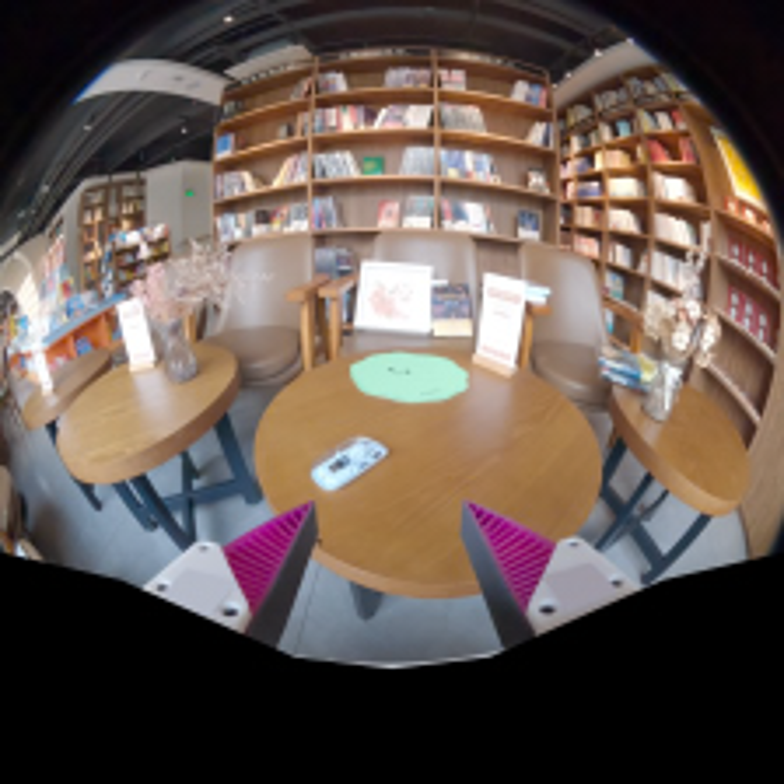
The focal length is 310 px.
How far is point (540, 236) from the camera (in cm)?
204.5
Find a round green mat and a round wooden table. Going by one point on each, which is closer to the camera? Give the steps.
Round green mat: pixel (411, 379), depth ≈ 63.9 cm
Round wooden table: pixel (456, 474), depth ≈ 41.1 cm
Compare the depths: 41.1 < 63.9
Closer: round wooden table
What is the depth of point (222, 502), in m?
0.90
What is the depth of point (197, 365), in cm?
66.0
